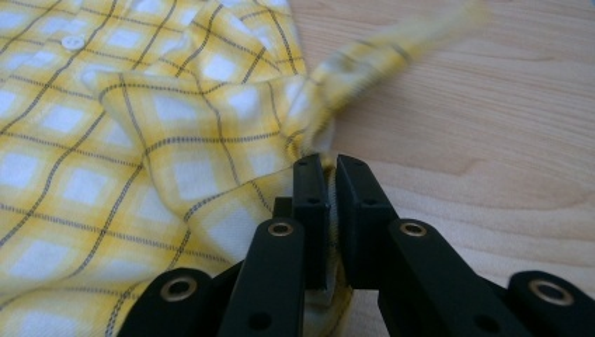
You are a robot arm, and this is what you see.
| point <97, 197> camera distance (centimeters) | 11.7 |
| pinched plaid cloth pixel | <105, 141> |
| point <507, 242> observed depth (centimeters) | 12.3 |
